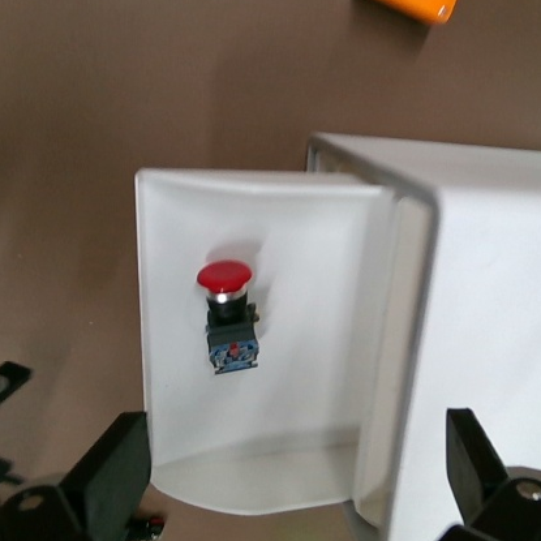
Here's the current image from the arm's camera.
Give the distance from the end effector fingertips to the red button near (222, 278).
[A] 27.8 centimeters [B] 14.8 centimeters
B
